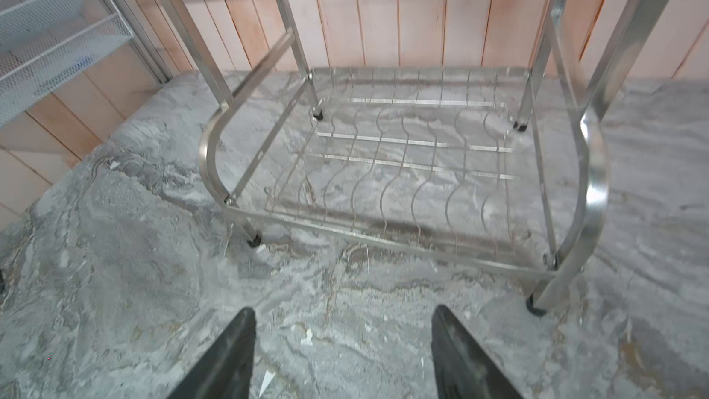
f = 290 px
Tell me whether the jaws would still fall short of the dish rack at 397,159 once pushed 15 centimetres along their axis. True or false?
True.
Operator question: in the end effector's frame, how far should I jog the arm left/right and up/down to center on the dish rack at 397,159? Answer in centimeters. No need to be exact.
right 7, down 10
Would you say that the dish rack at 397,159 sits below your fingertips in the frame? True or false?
False.
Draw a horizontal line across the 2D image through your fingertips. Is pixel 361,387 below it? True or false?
True.
